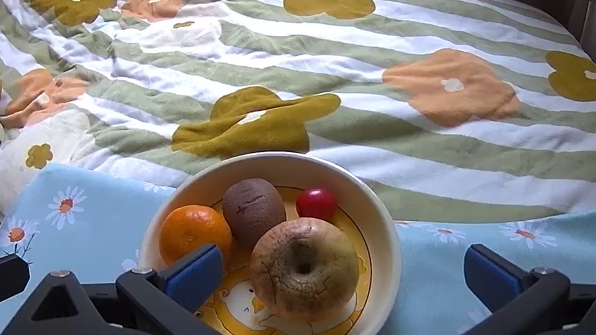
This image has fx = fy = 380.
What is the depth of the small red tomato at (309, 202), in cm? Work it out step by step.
Actual size ≈ 3.5 cm
Opposite edges: (295, 200), (337, 207)
Size in pixels = √((337 − 295)² + (207 − 200)²) = 43 px
Distance = focal length × actual size / size in pixels = 380 × 3.5 / 43 = 30.9 cm
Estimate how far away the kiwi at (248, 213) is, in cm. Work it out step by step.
Actual size ≈ 4.8 cm
Opposite edges: (228, 224), (281, 197)
Size in pixels = √((281 − 228)² + (224 − 197)²) = 59 px
Distance = focal length × actual size / size in pixels = 380 × 4.8 / 59 = 30.9 cm
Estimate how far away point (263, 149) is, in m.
0.62
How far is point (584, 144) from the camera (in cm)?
62.2
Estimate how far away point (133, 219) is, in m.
0.32
